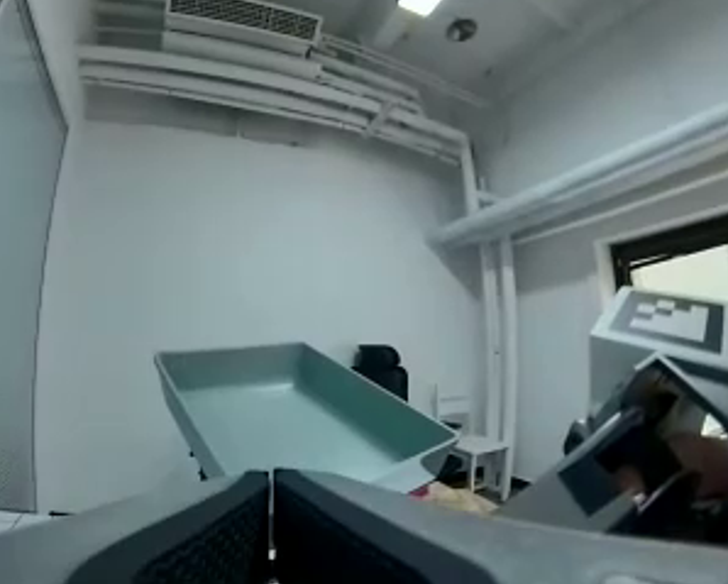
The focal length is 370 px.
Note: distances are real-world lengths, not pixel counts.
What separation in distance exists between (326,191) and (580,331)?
2096 millimetres

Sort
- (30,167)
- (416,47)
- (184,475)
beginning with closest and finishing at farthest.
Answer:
(30,167) < (184,475) < (416,47)

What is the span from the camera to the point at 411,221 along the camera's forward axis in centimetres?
304.7

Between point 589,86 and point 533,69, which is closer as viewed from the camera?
point 589,86

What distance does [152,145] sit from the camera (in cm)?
206.4

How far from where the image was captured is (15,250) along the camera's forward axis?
3.647 ft

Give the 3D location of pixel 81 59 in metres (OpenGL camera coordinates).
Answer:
(-1.560, 1.384, -1.524)

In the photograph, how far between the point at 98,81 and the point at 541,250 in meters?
3.35

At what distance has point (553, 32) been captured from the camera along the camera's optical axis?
97.61 inches

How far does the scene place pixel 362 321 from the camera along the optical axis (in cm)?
264.8

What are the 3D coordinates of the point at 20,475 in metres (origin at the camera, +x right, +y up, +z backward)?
(-1.491, -0.855, -1.106)

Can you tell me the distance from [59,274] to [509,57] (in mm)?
3644

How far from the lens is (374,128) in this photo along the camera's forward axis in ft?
8.59

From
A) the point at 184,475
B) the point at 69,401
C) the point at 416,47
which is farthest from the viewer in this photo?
the point at 416,47

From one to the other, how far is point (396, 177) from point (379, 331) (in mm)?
1297

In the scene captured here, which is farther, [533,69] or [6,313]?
[533,69]

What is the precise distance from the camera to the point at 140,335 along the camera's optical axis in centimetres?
185.4

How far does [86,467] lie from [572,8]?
435.3cm

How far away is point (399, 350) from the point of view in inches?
109.17

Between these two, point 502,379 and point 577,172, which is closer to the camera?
point 577,172

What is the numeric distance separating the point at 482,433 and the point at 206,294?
2.44 metres

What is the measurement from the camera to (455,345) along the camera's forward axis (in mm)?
3072

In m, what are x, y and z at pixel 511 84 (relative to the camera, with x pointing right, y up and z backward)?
(1.320, 1.748, -2.938)
